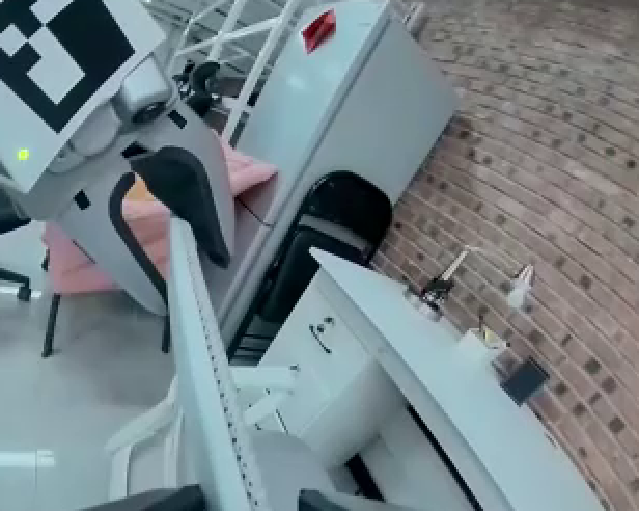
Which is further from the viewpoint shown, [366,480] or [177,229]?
[366,480]

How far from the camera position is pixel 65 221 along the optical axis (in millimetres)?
127

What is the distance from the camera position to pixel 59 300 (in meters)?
0.861

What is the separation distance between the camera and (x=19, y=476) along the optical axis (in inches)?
17.81

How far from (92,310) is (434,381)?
1.365 m

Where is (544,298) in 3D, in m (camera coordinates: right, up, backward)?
(0.746, -0.103, -0.960)

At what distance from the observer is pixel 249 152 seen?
1.315 metres

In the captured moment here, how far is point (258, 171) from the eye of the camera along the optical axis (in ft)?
3.537

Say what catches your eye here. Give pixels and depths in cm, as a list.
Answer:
- desk (501,408): 69.9 cm

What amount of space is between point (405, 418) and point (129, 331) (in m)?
1.199

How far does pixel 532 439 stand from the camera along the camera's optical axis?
656 mm

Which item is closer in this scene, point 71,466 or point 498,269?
point 71,466

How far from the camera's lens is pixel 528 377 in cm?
80.1

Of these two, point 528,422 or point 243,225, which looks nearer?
point 528,422

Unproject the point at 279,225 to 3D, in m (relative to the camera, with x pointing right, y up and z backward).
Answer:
(-0.144, 0.111, -1.151)

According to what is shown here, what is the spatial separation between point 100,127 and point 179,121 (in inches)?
1.98

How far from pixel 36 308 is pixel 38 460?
2.285ft

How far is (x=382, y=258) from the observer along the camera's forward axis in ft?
4.838
